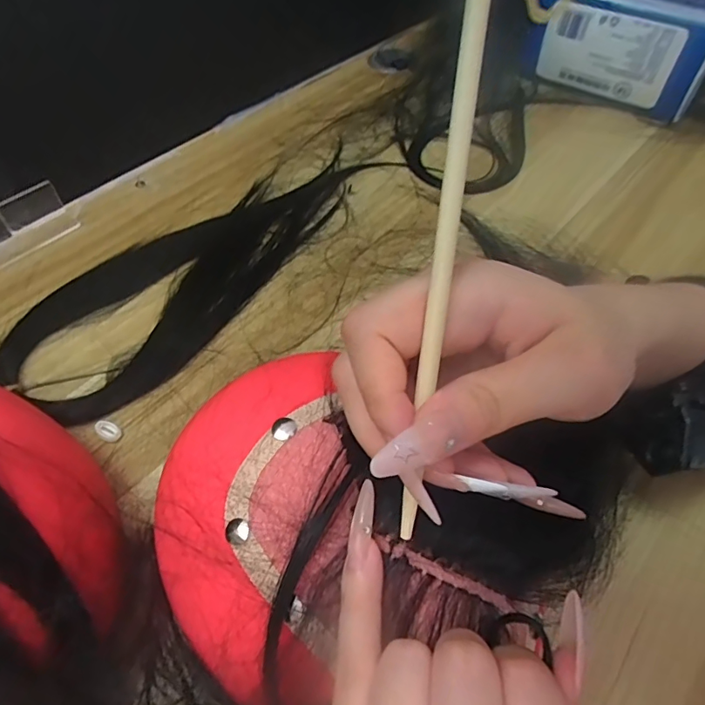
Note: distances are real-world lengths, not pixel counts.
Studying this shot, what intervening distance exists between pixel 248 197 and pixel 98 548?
1.115ft

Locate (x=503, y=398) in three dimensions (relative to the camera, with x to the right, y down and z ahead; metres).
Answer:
(0.044, 0.014, 0.152)

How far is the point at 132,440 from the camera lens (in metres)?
0.316

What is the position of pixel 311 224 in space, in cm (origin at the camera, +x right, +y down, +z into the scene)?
(-3.7, -11.2, 45.6)

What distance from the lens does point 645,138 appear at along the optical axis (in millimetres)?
544

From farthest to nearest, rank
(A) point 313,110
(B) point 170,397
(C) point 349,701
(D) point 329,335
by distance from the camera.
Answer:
(A) point 313,110 > (D) point 329,335 > (B) point 170,397 > (C) point 349,701

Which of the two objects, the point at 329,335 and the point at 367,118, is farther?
the point at 367,118

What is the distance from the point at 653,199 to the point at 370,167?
0.258m

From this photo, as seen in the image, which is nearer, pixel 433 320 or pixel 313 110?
pixel 433 320

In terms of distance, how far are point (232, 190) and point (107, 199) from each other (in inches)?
4.50

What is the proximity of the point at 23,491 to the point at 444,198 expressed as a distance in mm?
201

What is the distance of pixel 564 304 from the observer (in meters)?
0.161

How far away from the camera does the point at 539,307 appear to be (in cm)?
15.8

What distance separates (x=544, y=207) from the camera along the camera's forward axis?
46.1 centimetres

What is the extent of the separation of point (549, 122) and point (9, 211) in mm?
532

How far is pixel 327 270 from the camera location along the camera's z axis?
0.413 metres

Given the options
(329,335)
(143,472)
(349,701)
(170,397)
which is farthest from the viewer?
(329,335)

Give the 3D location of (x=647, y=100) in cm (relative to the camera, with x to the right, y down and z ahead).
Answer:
(30.0, -25.5, 55.9)

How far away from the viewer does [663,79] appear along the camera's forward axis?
53.9 centimetres

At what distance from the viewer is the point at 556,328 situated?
15.8 cm

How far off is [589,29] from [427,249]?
12.19 inches

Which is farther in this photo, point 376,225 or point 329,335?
point 376,225

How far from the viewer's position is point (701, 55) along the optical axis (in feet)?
1.724
